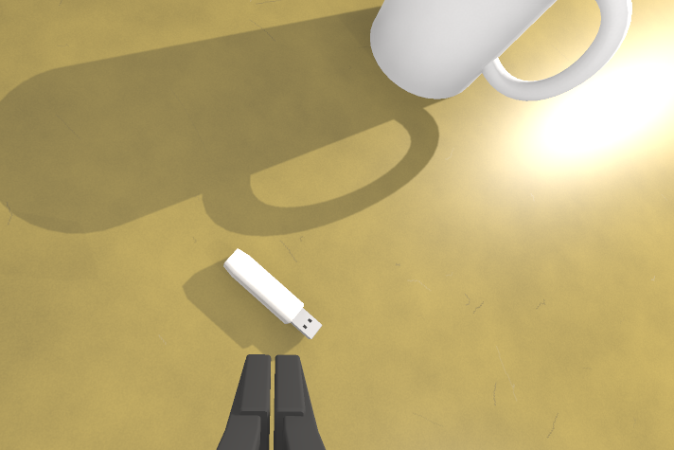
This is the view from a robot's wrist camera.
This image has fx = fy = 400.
Of the point at [436, 71] and the plug, the one closer to the gripper's fingertips is the plug.
Of the point at [627, 234] and the point at [26, 48], the one closer to the gripper's fingertips is the point at [26, 48].
